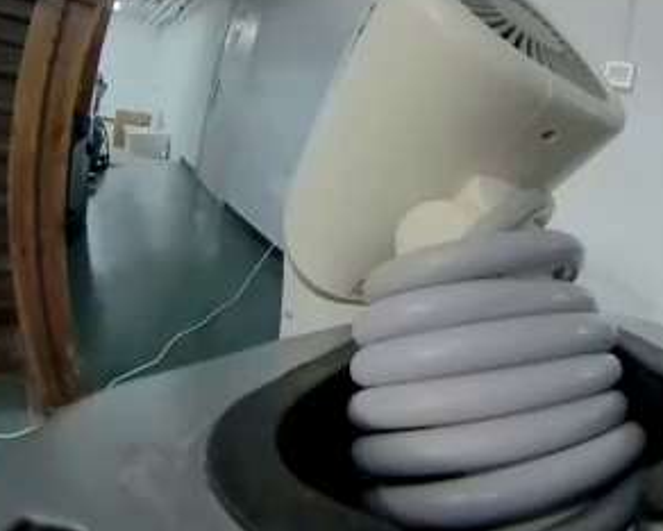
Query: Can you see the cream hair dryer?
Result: yes
